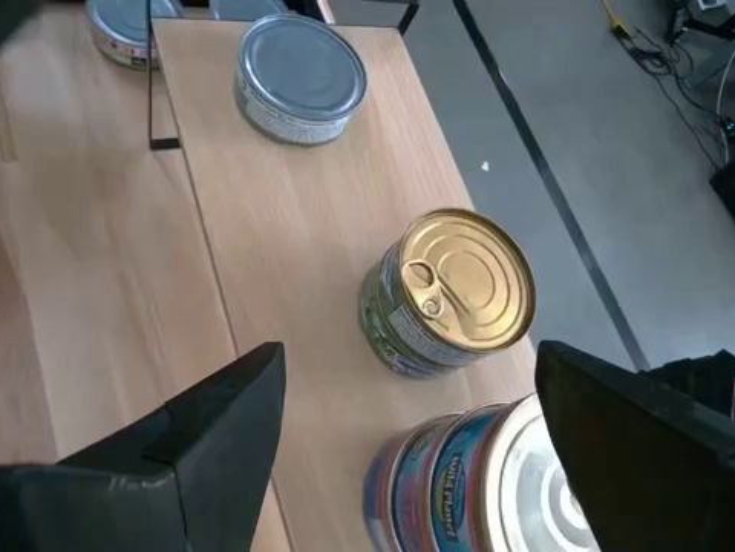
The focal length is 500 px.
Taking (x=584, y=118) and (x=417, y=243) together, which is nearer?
(x=417, y=243)

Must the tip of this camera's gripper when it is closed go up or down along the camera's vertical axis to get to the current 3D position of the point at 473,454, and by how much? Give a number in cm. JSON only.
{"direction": "down", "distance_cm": 4.6}

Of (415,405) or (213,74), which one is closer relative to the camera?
(415,405)

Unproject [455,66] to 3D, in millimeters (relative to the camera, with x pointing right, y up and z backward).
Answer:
(358, 848, -2003)

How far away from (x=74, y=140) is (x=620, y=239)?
1.994 m

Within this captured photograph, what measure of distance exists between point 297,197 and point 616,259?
1886mm

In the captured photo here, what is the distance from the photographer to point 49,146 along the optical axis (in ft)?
1.380

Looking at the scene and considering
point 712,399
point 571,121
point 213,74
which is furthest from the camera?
point 571,121

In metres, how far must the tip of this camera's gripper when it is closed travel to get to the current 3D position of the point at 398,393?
0.196

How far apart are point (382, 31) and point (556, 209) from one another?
65.03 inches

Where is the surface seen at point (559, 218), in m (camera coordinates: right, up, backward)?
(0.733, 0.219, -1.884)

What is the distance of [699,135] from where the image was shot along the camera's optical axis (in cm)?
249.2

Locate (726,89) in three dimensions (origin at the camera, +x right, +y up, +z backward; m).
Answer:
(1.899, 0.985, -2.583)

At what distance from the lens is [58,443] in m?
0.347

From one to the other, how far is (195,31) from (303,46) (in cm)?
7.9

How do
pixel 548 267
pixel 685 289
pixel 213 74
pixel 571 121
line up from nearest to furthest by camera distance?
pixel 213 74 < pixel 548 267 < pixel 685 289 < pixel 571 121

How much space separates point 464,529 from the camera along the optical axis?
17.0cm

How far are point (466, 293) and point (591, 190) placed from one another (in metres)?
1.989

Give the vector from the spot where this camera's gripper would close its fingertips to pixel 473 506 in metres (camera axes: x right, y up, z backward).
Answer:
(0.024, -0.059, -0.057)

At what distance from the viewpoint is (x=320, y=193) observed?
0.331 meters

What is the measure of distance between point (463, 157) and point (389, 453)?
169.2cm

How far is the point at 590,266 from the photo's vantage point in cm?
184.6

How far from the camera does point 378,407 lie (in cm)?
29.0

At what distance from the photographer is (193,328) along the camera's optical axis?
410 mm

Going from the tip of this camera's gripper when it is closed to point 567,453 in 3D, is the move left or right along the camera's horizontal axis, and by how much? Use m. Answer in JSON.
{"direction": "right", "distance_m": 0.026}

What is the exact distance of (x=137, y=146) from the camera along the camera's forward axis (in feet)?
1.478
